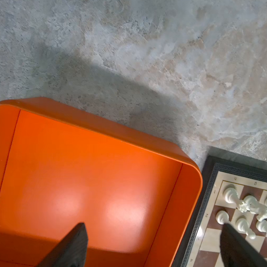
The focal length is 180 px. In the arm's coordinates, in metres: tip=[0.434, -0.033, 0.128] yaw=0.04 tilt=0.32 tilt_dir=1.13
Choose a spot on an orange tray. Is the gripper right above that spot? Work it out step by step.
Orange tray: pixel (68, 172)
Going straight down, the gripper lands at: (136, 157)
Error right in the image: about -0.075 m
Error up in the image: about -0.011 m
Image right, in the arm's axes = (cos(yaw), sin(yaw)) = (cos(0.04), sin(0.04)) = (0.999, 0.040)
Image up, in the arm's axes = (-sin(yaw), cos(yaw)) = (-0.040, 0.999)
Move = error right * image right + error up * image up = -0.075 * (0.999, 0.040) + (-0.011) * (-0.040, 0.999) = (-0.074, -0.014) m
Goal = tip + move = (0.434, -0.033) + (-0.074, -0.014) = (0.360, -0.047) m
Distance to move = sqrt((-0.074)^2 + (-0.014)^2) = 0.075 m
Lined up (within 0.02 m)? 0.075 >= 0.02, so no
